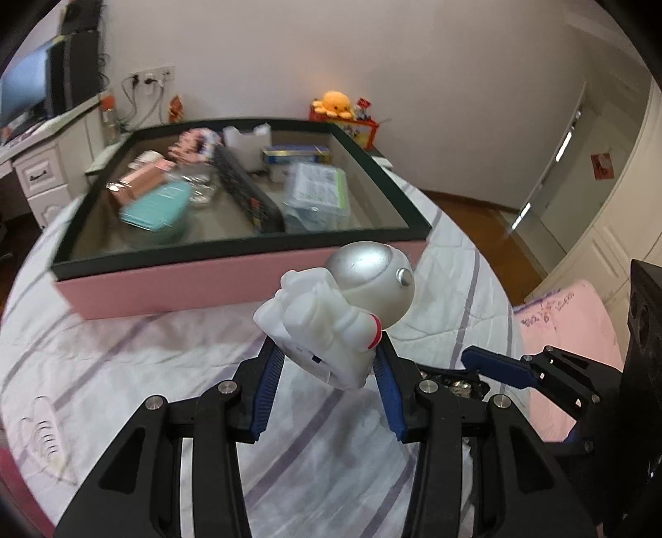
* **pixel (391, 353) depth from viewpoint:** 9.6 cm
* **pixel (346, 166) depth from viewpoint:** 29.0 cm
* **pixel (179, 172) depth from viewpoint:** 21.8 cm
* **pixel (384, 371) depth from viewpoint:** 9.2 cm
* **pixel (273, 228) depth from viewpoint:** 18.5 cm
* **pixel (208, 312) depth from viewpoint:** 16.3 cm
